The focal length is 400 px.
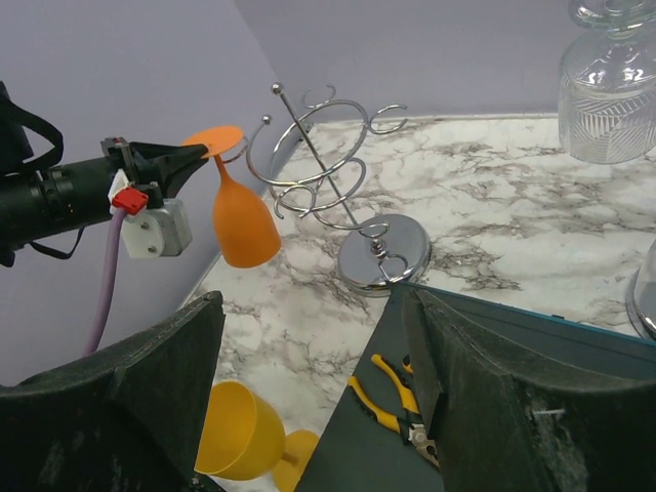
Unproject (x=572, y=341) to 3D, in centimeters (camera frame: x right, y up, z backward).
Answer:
(24.3, -9.4, -40.1)

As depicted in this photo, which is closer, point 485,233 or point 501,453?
point 501,453

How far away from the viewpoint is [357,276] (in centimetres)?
60.9

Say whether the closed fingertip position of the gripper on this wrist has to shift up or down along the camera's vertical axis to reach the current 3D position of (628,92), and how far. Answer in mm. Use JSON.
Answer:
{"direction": "up", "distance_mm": 114}

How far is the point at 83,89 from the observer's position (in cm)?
62.3

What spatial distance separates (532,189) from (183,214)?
49.4 cm

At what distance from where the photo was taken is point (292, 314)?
2.090 ft

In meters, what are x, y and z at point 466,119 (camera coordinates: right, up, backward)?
(0.252, 0.240, -0.742)

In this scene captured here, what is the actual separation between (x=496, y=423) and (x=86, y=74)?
2.477 ft

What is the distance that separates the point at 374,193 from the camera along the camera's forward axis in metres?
0.726

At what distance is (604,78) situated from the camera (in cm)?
24.5

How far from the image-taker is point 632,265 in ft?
1.520

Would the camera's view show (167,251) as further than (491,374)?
Yes

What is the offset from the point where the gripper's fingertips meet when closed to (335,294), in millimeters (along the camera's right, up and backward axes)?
(13, -51, -474)

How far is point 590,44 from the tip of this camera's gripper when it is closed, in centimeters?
24.3

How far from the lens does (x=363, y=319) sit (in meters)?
0.576

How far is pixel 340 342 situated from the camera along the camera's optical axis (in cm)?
56.7

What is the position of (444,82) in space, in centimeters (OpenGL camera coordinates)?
(20.6, 30.3, -72.7)

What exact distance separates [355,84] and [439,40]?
212 mm

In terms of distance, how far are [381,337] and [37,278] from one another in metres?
0.536

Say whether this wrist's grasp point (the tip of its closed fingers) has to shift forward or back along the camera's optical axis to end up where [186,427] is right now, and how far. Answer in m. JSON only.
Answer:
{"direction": "back", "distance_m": 0.038}

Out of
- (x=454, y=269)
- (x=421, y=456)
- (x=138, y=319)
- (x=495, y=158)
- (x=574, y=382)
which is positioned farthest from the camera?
(x=138, y=319)

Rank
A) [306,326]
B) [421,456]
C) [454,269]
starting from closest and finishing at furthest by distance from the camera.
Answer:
1. [421,456]
2. [454,269]
3. [306,326]

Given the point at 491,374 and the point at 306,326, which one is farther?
the point at 306,326

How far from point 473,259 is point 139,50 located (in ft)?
2.112

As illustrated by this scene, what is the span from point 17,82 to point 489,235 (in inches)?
27.61

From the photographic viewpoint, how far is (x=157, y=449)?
0.308ft
